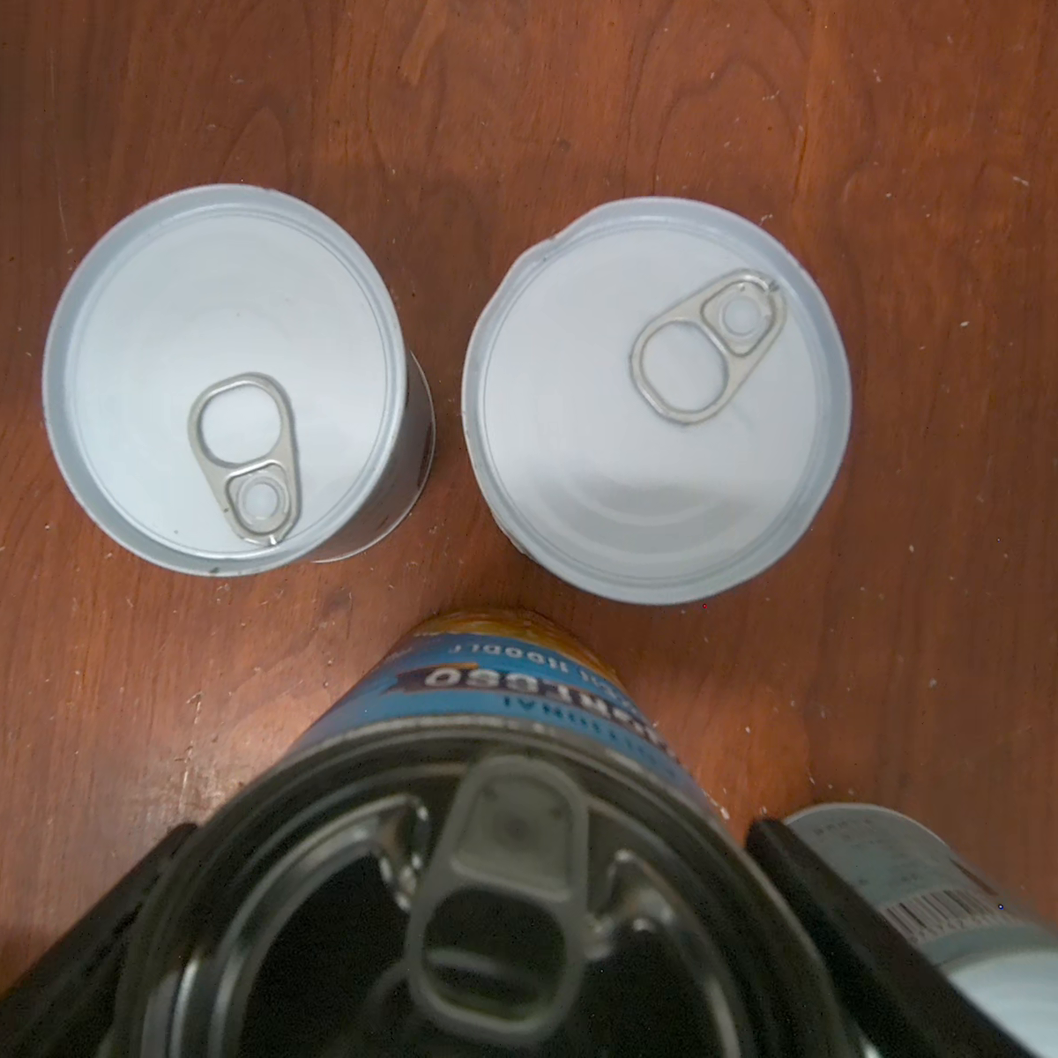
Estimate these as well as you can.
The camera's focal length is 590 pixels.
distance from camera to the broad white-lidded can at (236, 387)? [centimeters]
12.3

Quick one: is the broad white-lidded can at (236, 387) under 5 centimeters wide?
No.

